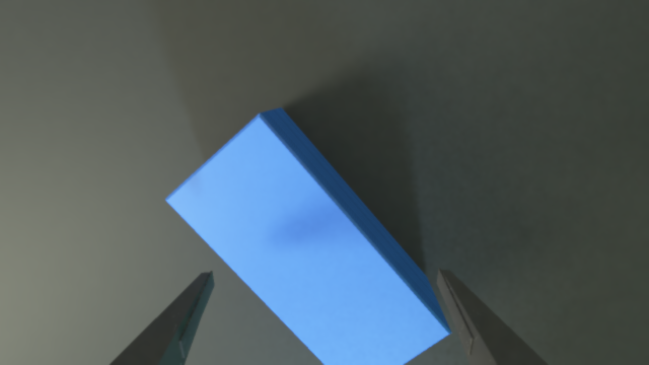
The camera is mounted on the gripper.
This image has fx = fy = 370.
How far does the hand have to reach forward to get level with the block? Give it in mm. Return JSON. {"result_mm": 17}
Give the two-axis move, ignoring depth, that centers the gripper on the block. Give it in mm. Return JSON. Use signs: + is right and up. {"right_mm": -7, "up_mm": 3}
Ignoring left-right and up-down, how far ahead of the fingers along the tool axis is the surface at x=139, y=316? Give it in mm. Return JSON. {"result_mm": 69}
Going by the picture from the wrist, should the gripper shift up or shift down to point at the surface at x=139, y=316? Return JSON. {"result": "down"}
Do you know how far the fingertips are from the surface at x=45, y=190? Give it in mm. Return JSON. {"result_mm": 198}
